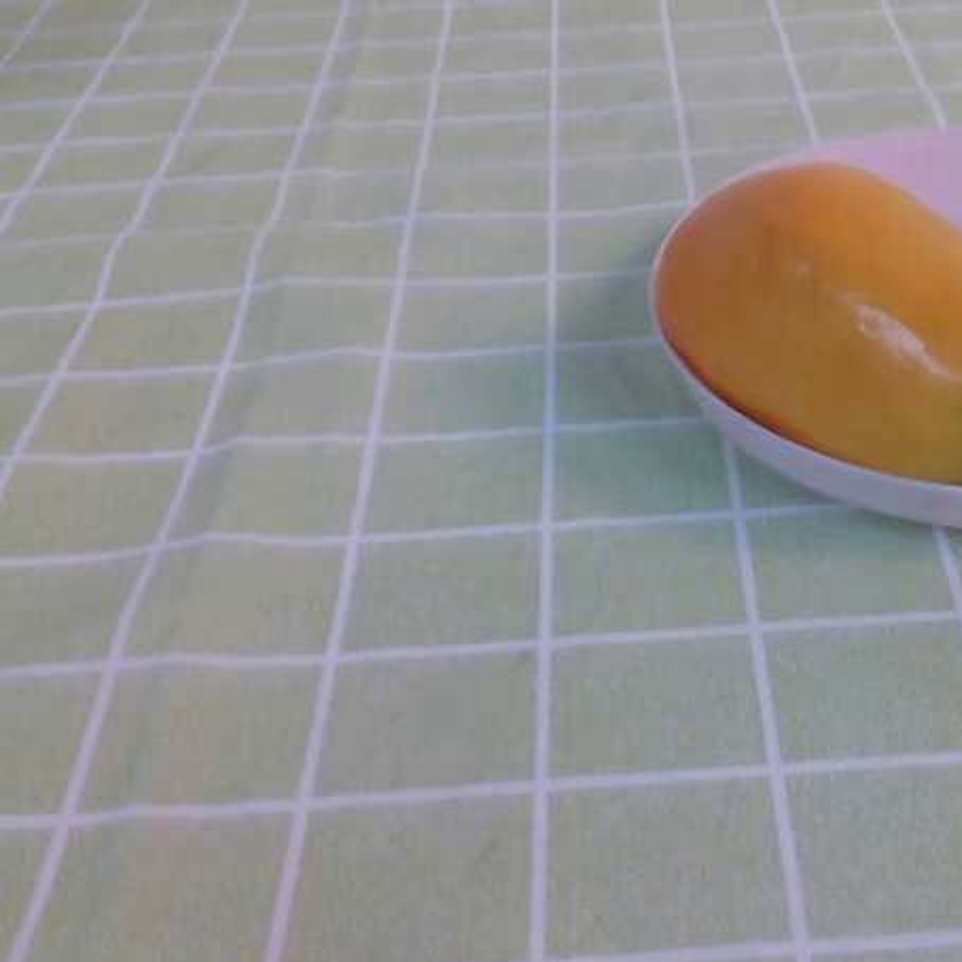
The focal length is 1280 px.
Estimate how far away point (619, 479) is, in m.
0.335
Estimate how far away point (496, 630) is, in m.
0.296
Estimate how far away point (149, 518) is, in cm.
33.3
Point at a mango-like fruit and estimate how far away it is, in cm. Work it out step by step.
Position in the image: (844, 316)
Edges: (802, 444), (942, 217)
Size in pixels = sqrt((942 - 802)**2 + (444 - 217)**2) = 267 px
Actual size ~ 6.3 cm
Distance = focal length * actual size / size in pixels = 1280 * 6.3 / 267 = 30.2 cm
